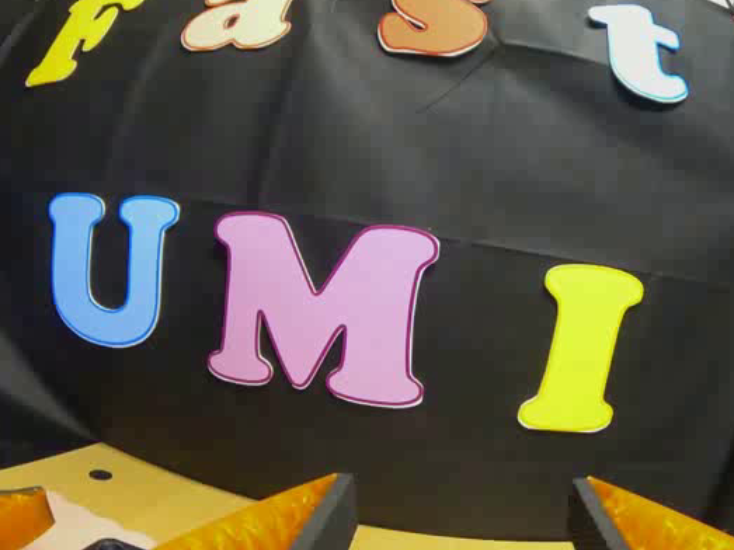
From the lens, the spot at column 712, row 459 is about 572 millimetres away.
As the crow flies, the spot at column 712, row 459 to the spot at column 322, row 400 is 715 millimetres.
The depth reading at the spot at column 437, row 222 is 668 millimetres.
